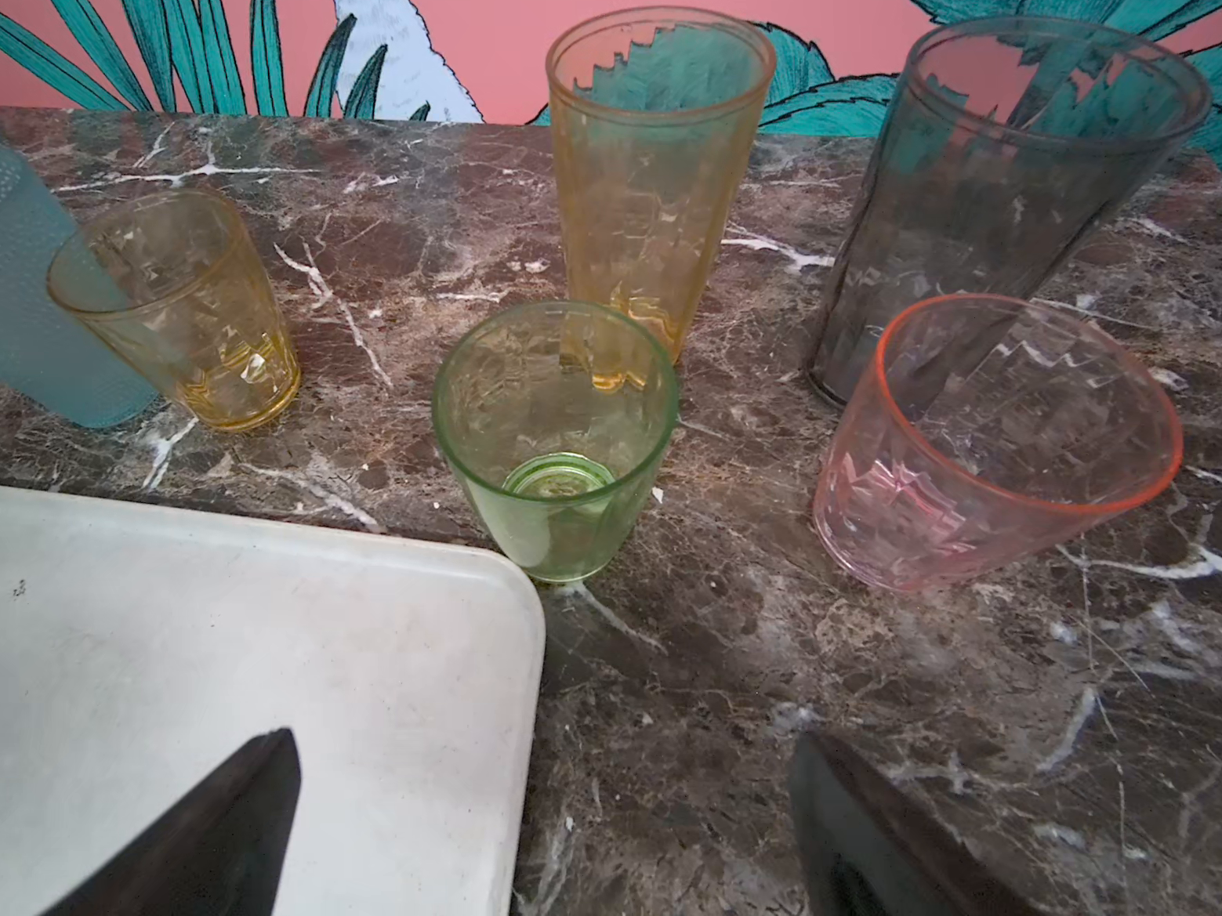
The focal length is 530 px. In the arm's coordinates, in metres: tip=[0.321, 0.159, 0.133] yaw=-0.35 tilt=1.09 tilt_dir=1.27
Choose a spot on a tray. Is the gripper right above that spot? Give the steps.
Tray: pixel (119, 636)
Spot straight below the gripper: (563, 816)
Error right in the picture ≈ -0.196 m
Error up in the picture ≈ 0.066 m
Picture right, in the arm's axes = (cos(yaw), sin(yaw)) = (cos(-0.35), sin(-0.35)) = (0.939, -0.343)
Picture up, in the arm's axes = (-sin(yaw), cos(yaw)) = (0.343, 0.939)
Move = error right · picture right + error up · picture up = -0.196 · (0.939, -0.343) + 0.066 · (0.343, 0.939) = (-0.161, 0.129) m
New position = tip + move = (0.321, 0.159) + (-0.161, 0.129) = (0.160, 0.288) m
Distance to move = √((-0.161)² + 0.129²) = 0.206 m
Lined up (within 0.02 m)? 0.206 ≥ 0.02, so no
